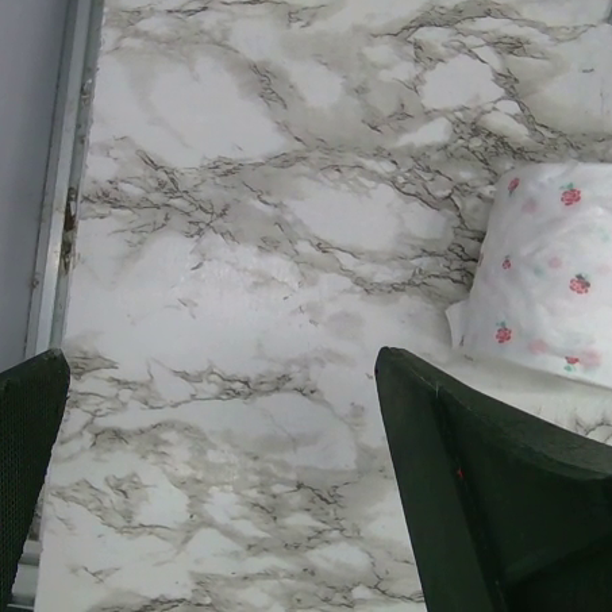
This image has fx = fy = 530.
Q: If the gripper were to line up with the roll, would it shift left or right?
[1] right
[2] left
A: [1]
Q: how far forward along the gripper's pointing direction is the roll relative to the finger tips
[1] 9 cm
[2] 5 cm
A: [1]
